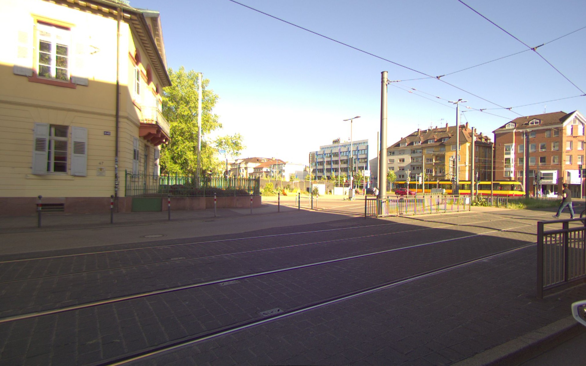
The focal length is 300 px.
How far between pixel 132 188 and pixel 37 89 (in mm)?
5484

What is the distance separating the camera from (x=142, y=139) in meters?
17.6

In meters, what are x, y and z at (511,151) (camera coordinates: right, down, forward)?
(57.16, -8.58, 79.33)

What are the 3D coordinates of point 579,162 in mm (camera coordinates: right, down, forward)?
(67213, -5128, 70973)

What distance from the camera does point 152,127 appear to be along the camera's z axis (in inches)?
647

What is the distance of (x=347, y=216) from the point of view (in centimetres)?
1243

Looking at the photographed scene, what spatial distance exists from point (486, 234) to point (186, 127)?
49857 millimetres

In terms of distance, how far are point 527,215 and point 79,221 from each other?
19036mm

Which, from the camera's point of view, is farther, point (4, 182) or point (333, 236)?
point (4, 182)

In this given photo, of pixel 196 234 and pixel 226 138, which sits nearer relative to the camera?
pixel 196 234

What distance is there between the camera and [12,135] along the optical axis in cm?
1189

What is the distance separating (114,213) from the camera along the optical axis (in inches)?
505

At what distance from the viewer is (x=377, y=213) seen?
13771 millimetres

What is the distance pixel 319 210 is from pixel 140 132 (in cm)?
1056

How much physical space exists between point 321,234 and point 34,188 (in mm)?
12102

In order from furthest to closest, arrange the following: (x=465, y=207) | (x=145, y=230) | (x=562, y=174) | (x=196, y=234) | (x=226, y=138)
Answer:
1. (x=562, y=174)
2. (x=226, y=138)
3. (x=465, y=207)
4. (x=145, y=230)
5. (x=196, y=234)

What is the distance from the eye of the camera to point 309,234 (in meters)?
8.27

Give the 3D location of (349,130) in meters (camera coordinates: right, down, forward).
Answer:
(6.13, -5.82, 33.60)

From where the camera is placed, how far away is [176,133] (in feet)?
167

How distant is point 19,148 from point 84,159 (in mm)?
2158

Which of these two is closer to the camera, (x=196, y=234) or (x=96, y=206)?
(x=196, y=234)

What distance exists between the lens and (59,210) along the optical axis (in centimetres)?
1269

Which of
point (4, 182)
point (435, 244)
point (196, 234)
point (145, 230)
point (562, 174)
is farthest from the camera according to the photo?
point (562, 174)
